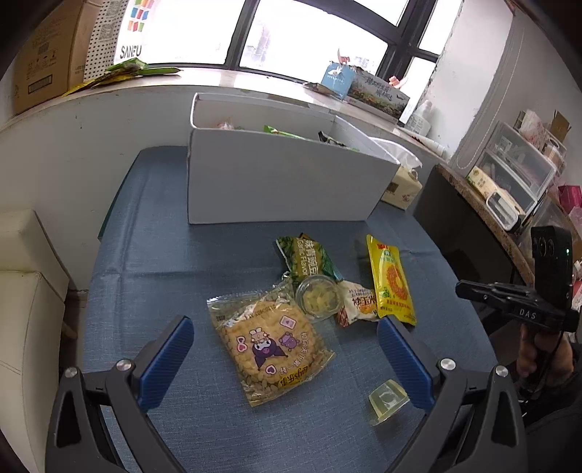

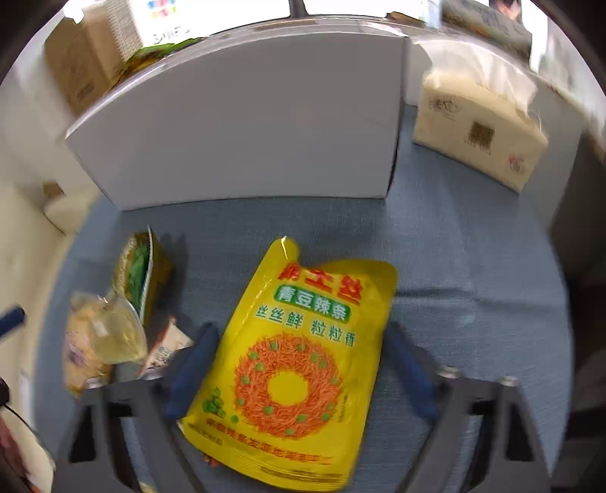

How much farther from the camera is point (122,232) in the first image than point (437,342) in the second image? 101mm
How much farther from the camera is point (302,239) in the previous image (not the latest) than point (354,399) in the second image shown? 144mm
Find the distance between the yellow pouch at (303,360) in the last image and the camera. 94mm
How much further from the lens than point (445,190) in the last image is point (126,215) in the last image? 45mm
